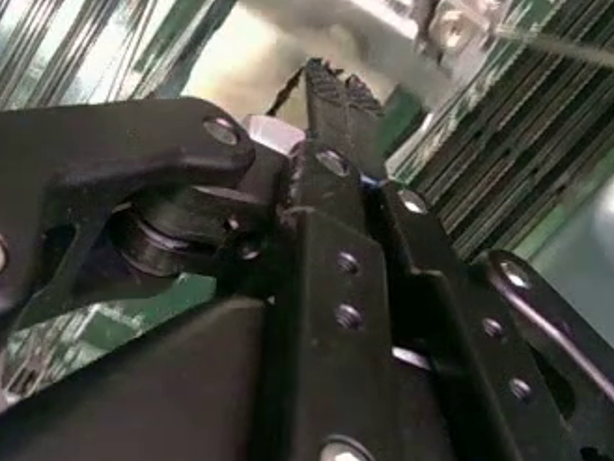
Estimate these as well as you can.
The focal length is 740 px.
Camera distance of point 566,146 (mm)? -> 195 mm
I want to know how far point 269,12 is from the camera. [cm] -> 15.9 cm
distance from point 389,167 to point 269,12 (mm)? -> 55 mm
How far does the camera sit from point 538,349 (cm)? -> 11.3 cm
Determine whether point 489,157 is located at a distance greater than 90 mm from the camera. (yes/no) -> yes
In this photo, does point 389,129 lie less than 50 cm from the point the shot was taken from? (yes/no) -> yes
